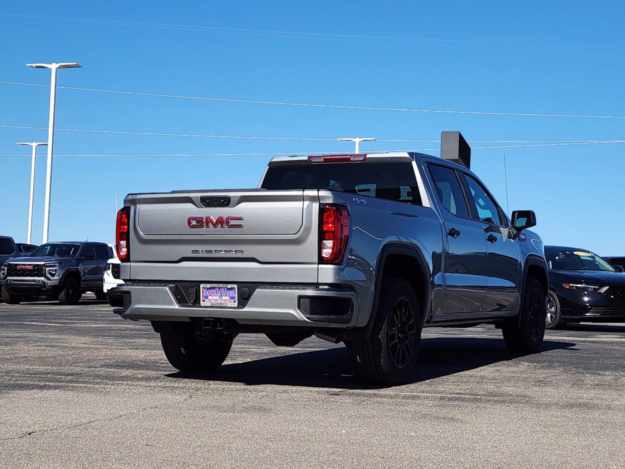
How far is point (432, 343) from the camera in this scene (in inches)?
504

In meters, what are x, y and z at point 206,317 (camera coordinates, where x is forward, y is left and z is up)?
(7.53, 0.87, -0.68)

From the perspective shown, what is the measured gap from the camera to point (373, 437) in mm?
5626

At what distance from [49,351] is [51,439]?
5.42m

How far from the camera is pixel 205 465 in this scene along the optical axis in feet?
15.8

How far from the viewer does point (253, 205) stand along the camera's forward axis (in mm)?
7341

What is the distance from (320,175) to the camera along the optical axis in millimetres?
9486

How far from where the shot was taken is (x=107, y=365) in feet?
30.4

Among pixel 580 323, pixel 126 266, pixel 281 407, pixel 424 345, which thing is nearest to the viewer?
pixel 281 407

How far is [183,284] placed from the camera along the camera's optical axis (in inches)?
301

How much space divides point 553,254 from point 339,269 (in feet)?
37.8

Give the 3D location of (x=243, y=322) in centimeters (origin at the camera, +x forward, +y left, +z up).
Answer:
(744, 56, -71)

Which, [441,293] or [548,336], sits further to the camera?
[548,336]

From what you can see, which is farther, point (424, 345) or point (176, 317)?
point (424, 345)

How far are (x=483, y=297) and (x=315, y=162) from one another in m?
2.28

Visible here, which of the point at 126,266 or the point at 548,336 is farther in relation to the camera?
the point at 548,336

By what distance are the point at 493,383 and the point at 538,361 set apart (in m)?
2.17

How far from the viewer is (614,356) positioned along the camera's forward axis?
1083cm

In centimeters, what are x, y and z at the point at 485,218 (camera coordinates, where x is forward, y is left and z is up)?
(1030, -195, 18)

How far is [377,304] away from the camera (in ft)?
24.9

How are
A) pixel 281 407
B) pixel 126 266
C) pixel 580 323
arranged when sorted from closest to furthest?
pixel 281 407 → pixel 126 266 → pixel 580 323

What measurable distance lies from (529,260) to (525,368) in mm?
2120

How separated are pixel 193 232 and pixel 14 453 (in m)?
2.88
